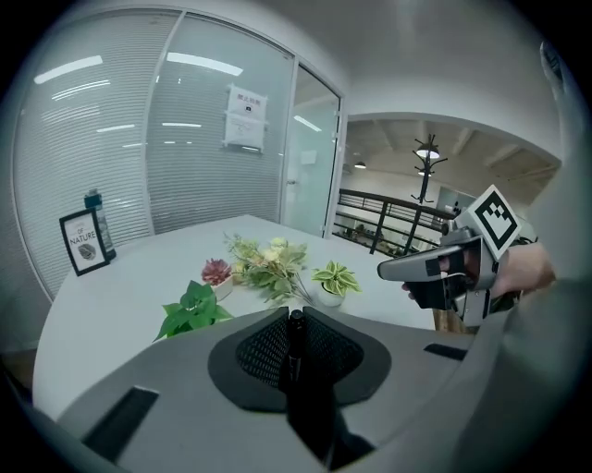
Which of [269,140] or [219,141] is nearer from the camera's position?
[219,141]

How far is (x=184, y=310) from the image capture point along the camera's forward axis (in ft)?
0.50

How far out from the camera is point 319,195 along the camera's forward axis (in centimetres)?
203.8

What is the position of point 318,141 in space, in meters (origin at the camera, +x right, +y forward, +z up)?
(0.327, 1.745, 1.383)

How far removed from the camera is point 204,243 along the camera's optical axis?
486 mm

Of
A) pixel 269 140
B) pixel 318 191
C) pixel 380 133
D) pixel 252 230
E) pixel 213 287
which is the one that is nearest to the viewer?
pixel 213 287

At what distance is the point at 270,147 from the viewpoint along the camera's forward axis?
107.9cm

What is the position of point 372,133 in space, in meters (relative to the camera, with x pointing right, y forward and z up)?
(2.103, 3.017, 2.895)

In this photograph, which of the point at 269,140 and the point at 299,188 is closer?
the point at 269,140

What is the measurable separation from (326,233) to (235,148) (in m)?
1.72

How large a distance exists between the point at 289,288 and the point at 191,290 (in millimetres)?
173

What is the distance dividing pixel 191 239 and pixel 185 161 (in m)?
0.60

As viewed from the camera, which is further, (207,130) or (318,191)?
(318,191)

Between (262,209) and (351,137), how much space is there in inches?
155.22

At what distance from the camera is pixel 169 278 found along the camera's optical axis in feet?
0.94

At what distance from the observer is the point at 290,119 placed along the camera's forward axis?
1.08 metres

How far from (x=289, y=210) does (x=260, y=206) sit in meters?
1.08

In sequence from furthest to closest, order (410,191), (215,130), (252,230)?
(410,191) → (215,130) → (252,230)

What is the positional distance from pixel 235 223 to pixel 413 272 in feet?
2.58

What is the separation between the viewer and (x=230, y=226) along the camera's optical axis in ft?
2.23

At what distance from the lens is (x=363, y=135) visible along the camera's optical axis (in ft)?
10.45

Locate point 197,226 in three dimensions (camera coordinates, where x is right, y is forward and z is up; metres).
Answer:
(-0.518, 0.648, 0.062)

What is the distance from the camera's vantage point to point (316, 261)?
444mm
